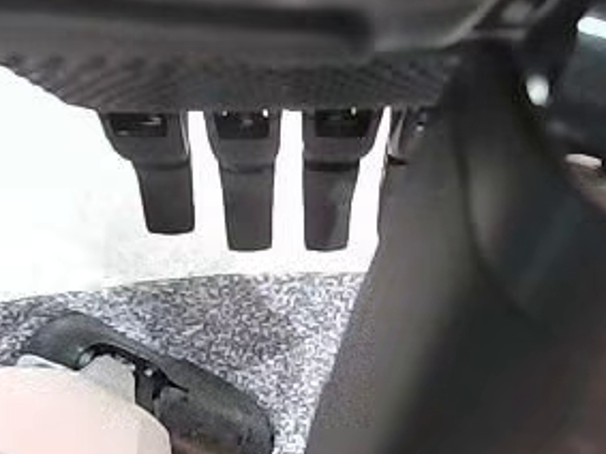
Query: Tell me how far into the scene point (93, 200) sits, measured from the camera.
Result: 484 millimeters.
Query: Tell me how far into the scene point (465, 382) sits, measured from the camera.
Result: 62 millimeters.
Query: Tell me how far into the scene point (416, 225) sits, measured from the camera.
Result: 67 millimeters.
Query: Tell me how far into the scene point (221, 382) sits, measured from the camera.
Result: 474 millimeters.
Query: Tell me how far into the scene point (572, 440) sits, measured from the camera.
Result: 61 millimeters.
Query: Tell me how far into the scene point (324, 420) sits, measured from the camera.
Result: 84 millimeters.
